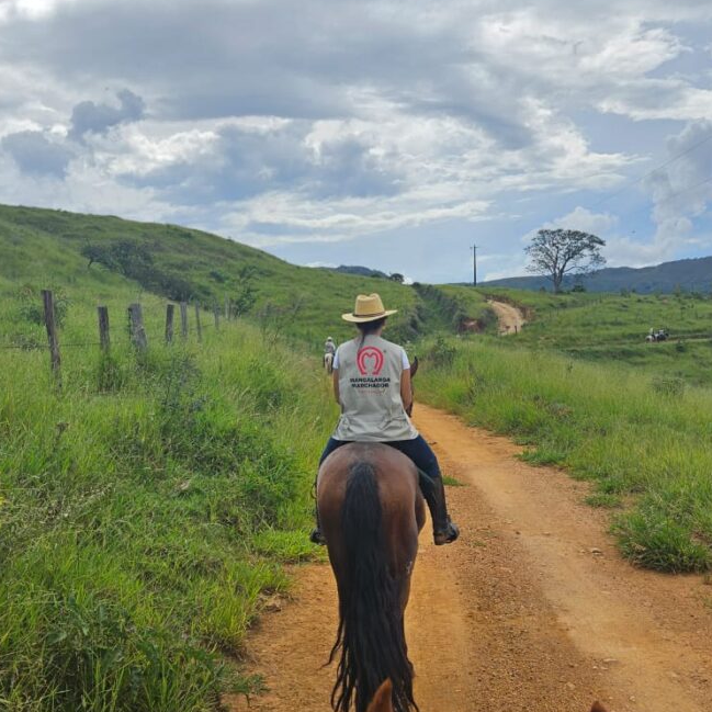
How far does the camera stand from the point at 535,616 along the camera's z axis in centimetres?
518

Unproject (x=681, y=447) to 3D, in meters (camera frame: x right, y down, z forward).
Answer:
(4.11, 1.15, 8.66)

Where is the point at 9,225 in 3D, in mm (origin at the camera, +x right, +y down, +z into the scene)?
(-18524, -6941, 37975)

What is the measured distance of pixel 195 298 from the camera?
1311 inches

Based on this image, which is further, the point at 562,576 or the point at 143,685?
the point at 562,576

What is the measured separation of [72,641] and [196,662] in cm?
75

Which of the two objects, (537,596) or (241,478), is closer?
(537,596)

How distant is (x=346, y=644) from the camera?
3.44 meters

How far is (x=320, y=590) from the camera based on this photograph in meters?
5.51

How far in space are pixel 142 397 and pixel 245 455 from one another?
125 cm

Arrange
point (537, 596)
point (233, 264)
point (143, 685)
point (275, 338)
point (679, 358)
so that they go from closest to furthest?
point (143, 685)
point (537, 596)
point (275, 338)
point (679, 358)
point (233, 264)

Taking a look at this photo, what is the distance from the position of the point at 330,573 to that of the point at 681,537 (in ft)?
10.1

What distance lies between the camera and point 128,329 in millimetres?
9763

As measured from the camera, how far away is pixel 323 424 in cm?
1014

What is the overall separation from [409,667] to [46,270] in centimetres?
2718

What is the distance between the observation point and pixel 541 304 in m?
53.0

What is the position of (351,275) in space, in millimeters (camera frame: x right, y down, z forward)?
(-321, -6094, 53715)

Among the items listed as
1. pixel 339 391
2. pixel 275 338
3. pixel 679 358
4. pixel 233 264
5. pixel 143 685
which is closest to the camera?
pixel 143 685

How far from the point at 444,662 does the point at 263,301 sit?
3227cm

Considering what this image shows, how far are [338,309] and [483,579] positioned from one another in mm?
29677

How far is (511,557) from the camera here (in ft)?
21.0

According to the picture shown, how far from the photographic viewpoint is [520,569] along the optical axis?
609 centimetres

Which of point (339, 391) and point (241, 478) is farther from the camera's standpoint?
point (241, 478)
